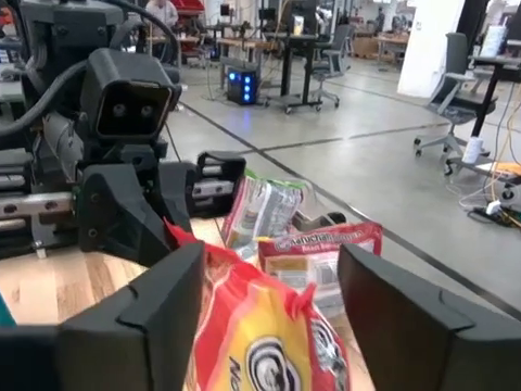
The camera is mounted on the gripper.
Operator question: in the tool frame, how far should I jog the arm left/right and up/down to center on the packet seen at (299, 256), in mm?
Move 49 mm right and 128 mm down.
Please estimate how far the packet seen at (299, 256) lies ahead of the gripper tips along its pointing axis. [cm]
Something like 22.0 cm.
